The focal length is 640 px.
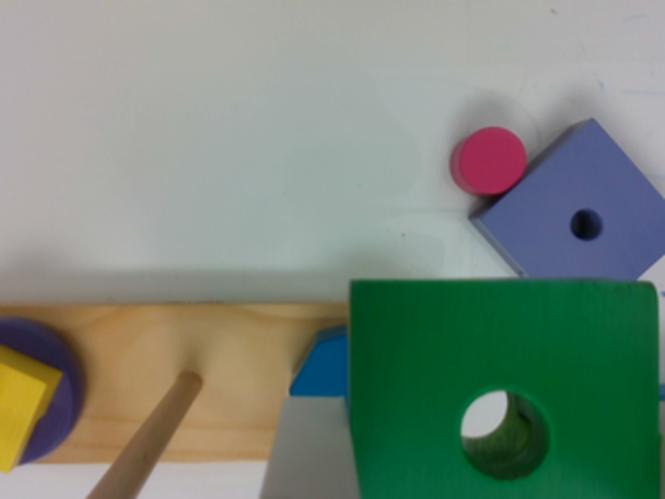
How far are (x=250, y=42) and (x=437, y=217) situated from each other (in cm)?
14.4

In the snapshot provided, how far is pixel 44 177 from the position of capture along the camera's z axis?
0.36 m

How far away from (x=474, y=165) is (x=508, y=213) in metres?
0.03

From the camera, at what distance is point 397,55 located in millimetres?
361

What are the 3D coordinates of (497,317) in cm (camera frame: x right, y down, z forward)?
(2.8, 1.2, 11.1)

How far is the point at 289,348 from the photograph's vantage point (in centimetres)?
35.3

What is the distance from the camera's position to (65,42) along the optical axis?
355mm

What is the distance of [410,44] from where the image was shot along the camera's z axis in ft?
1.18

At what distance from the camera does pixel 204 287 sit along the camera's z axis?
14.39 inches

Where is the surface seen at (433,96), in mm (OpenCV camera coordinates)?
(57, -86, 363)

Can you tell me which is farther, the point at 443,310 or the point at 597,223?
the point at 597,223

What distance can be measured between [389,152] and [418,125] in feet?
0.07

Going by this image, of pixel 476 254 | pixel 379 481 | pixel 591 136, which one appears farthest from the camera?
pixel 476 254

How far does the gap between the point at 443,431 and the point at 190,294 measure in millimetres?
275

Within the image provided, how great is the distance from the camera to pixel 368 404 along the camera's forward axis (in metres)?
0.11

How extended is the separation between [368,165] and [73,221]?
0.17 metres

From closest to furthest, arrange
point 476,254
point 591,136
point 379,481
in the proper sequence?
point 379,481
point 591,136
point 476,254

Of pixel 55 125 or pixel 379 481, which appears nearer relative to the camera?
pixel 379 481

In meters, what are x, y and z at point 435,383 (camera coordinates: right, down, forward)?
(0.018, 0.023, 0.110)

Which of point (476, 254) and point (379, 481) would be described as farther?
point (476, 254)

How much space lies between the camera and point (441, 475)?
0.11 meters

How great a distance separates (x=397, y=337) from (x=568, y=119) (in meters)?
0.30

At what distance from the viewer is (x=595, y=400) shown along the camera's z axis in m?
0.11
